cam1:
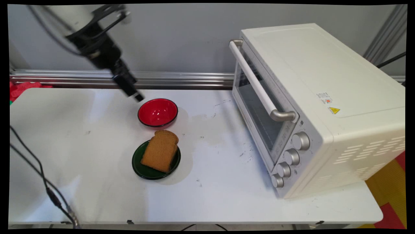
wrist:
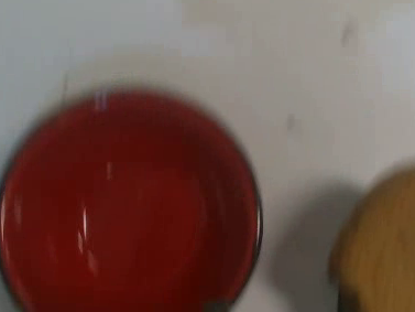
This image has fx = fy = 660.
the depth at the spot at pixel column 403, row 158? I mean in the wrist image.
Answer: Roughly 452 mm
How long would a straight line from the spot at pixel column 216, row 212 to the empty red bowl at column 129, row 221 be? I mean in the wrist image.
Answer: Roughly 57 mm
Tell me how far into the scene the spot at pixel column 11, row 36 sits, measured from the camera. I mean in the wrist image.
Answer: Roughly 471 mm
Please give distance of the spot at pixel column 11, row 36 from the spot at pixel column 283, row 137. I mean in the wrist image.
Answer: Roughly 197 mm
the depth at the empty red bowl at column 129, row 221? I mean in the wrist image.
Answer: Roughly 440 mm
